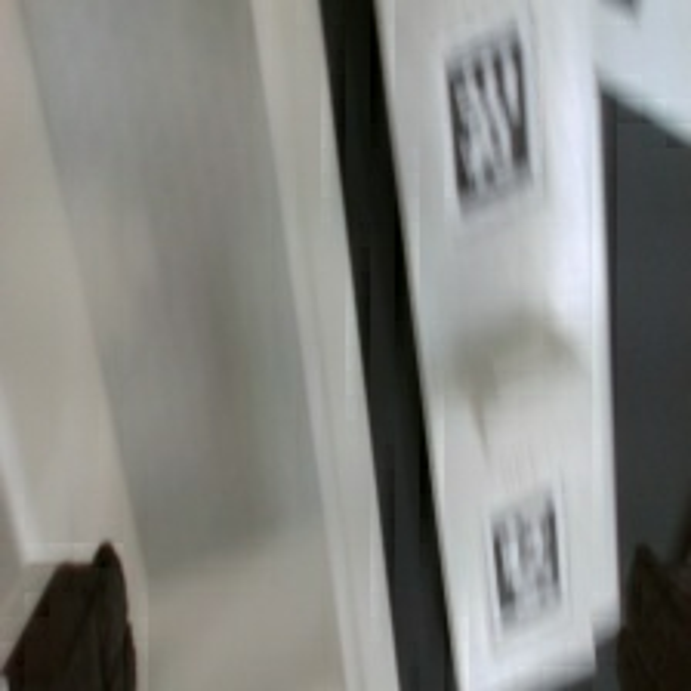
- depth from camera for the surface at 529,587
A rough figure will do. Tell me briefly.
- About 16cm from the camera.
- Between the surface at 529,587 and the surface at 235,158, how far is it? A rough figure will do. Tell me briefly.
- Looks like 12cm.
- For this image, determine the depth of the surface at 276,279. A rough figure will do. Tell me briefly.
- Approximately 14cm.
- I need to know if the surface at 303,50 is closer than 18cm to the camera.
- yes
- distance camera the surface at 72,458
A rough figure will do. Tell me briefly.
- About 15cm from the camera.
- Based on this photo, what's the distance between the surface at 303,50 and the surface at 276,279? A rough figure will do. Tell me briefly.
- That's roughly 4cm.
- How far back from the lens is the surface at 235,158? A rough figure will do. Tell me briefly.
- It's 14cm away.
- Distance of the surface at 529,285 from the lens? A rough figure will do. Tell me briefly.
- It's 14cm away.
